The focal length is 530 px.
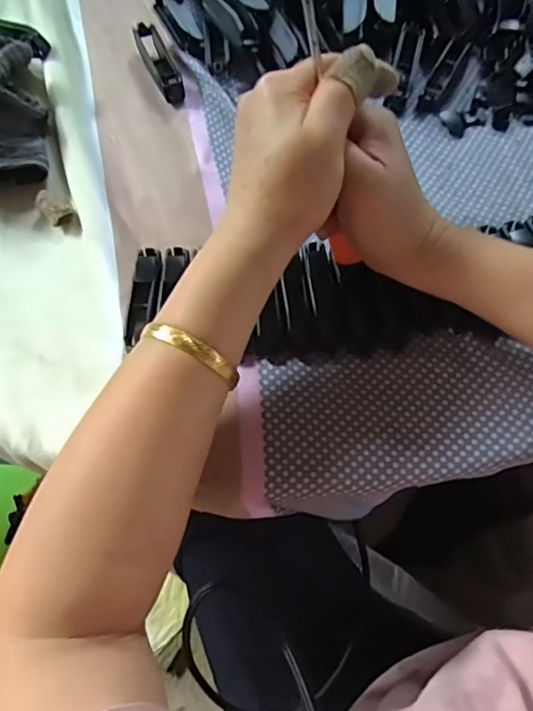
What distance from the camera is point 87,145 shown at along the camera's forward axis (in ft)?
1.251

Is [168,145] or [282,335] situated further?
[168,145]

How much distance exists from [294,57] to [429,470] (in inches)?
12.50

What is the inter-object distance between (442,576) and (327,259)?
447mm

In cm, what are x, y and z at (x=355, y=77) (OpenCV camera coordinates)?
(4.1, -12.8, 24.5)

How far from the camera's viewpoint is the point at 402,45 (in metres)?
0.405

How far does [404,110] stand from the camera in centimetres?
40.0

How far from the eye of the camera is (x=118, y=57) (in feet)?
1.400

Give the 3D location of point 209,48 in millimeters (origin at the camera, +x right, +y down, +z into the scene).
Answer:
(-44, -236, 408)

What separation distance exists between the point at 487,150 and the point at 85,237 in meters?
0.293

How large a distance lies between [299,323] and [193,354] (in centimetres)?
10.1

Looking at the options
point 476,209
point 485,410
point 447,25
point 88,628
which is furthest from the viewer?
point 447,25

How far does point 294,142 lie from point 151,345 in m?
0.113

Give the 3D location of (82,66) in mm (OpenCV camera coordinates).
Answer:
(-147, -231, 424)

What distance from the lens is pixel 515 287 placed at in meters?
0.263

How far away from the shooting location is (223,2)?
1.319 feet

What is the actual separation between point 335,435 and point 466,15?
13.66 inches

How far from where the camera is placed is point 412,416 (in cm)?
31.2

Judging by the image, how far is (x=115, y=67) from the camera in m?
0.423

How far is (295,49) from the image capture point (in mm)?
404

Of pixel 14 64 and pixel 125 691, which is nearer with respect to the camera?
pixel 125 691

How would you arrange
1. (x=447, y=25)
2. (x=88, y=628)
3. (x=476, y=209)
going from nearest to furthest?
1. (x=88, y=628)
2. (x=476, y=209)
3. (x=447, y=25)

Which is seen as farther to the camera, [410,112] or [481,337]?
[410,112]
